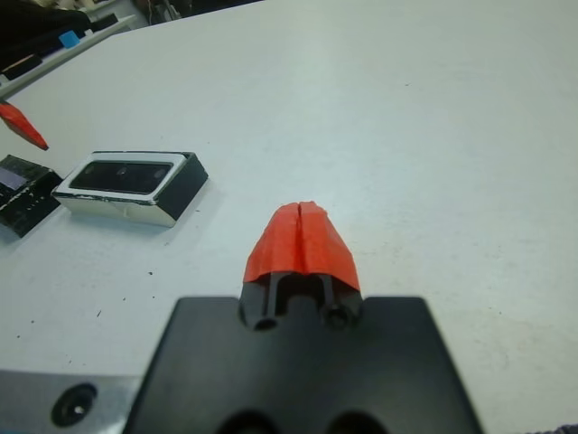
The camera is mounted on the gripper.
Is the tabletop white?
Yes, it is white.

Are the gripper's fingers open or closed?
They are closed.

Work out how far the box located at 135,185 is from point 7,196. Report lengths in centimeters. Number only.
12.0

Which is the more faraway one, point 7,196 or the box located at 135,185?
point 7,196

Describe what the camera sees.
A dark gripper with orange-red fingertips reaches out over a white tabletop. On the left are a black and white box-shaped object and a darker block, with another orange-red tip near the edge of the view. Some clutter is visible in the top left corner, and the right side of the table is mostly empty.

